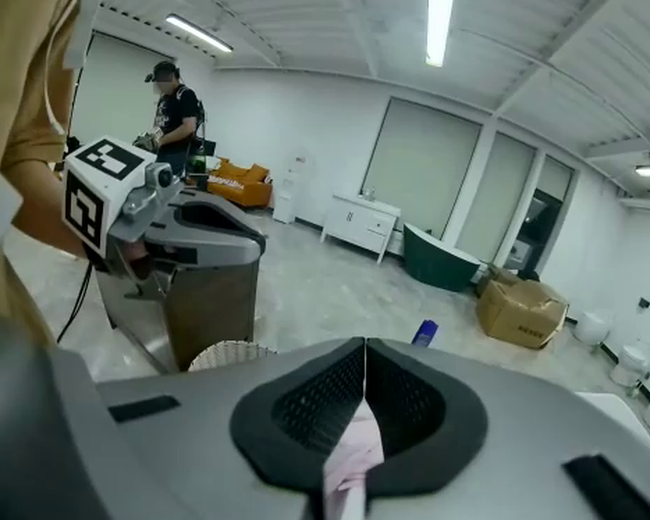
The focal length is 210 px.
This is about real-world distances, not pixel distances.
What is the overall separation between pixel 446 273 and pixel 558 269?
2232 mm

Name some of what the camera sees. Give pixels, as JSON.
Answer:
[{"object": "cloth", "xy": [352, 455]}]

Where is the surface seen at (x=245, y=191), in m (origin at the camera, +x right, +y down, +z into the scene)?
(-1.392, -1.153, 3.504)

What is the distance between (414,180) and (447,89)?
58.69 inches

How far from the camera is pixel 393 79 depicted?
2372 mm

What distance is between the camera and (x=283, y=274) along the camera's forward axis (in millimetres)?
2171

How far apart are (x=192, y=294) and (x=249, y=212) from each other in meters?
3.390

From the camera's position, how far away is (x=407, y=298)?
88.39 inches

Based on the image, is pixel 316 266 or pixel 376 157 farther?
pixel 376 157

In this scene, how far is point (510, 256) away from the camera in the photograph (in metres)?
2.761

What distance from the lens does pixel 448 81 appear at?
78.53 inches

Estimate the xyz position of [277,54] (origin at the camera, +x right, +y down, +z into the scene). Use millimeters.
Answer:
(-1031, -3577, 2800)

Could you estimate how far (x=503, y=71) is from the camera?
1263 millimetres

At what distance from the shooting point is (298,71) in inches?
121.91

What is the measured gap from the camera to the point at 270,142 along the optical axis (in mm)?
3715

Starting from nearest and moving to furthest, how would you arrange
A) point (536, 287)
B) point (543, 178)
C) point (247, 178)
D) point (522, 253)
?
point (536, 287)
point (543, 178)
point (522, 253)
point (247, 178)

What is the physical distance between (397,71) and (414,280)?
315.2cm

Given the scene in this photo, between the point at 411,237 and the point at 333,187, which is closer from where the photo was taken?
the point at 411,237
